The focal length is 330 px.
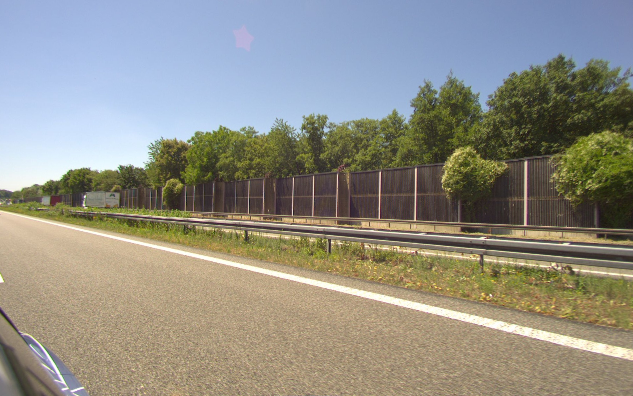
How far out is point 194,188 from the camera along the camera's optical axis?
56.4 meters

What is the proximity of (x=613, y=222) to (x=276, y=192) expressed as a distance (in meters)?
32.4

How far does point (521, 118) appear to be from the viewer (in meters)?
25.3

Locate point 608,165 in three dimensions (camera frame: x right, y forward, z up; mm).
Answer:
(17008, 18860, 1748)

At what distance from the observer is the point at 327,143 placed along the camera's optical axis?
39.7 m

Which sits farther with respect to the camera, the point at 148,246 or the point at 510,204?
the point at 510,204

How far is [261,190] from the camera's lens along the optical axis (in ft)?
140

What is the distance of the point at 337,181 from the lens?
33961mm

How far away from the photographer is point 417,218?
93.2ft

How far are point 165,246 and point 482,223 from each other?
23.3m

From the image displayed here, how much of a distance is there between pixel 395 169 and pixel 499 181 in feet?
39.2

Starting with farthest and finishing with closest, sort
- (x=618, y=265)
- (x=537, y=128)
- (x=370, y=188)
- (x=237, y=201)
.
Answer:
(x=237, y=201), (x=370, y=188), (x=537, y=128), (x=618, y=265)

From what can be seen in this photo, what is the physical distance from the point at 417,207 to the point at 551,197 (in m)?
9.43

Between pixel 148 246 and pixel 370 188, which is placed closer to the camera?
pixel 148 246

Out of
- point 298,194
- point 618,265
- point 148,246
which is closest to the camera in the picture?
point 618,265

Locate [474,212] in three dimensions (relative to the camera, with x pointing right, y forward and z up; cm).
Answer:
(1274, 2568, -116)

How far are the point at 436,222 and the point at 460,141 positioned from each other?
7278 mm

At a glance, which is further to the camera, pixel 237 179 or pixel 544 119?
pixel 237 179

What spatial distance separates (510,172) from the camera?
79.2ft

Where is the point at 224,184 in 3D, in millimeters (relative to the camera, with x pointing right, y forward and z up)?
(-13604, 51436, 1876)

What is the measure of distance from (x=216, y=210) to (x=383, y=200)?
29553mm

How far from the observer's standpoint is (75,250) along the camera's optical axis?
1009 centimetres

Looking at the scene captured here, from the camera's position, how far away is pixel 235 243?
434 inches
